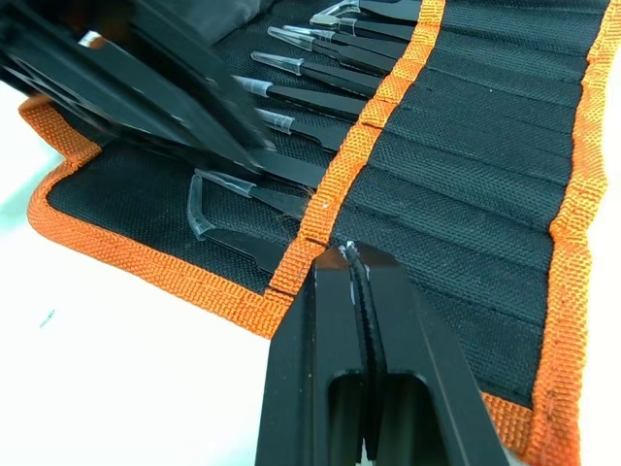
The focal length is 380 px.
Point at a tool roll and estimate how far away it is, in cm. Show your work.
Position in the image: (467, 170)
Edges: (45, 179), (585, 233)
Apparent span = √((585 − 45)² + (233 − 179)²) = 543 px
True span ≈ 17.7 cm
Depth = focal length × true span ÷ apparent span = 380 × 17.7 ÷ 543 = 12.4 cm
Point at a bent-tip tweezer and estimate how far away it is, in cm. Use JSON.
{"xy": [354, 57], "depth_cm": 15.7}
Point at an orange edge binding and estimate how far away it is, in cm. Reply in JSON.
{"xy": [541, 436], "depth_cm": 7.9}
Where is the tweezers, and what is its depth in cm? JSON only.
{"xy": [359, 83], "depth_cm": 15.0}
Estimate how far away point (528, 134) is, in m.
0.130
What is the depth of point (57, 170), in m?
0.141
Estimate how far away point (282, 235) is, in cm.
11.6
